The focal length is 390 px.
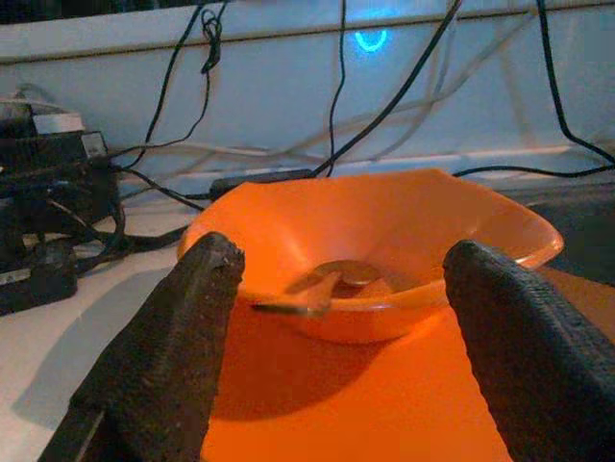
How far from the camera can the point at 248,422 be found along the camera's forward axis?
6.40 inches

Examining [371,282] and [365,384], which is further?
[371,282]

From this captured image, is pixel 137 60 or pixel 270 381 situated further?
pixel 137 60

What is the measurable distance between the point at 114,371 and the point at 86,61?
0.565 metres

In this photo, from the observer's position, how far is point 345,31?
0.464 metres

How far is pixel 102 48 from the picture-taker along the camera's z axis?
478 millimetres

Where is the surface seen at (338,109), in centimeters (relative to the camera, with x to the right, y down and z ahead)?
(3.3, -15.5, 49.4)

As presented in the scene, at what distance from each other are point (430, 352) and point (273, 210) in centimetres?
15.3

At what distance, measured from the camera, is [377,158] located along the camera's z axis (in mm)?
528

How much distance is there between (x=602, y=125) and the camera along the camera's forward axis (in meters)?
0.492

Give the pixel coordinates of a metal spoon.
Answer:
(299, 301)

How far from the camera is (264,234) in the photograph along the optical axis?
0.279m

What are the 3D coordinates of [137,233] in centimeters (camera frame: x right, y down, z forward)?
(-19.6, 0.2, 43.5)

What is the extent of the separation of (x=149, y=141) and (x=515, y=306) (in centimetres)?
53.6

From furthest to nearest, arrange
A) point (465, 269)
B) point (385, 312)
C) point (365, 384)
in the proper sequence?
point (365, 384), point (385, 312), point (465, 269)

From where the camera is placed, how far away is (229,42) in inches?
18.81

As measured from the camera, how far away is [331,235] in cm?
29.3

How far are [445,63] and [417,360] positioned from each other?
0.409 m
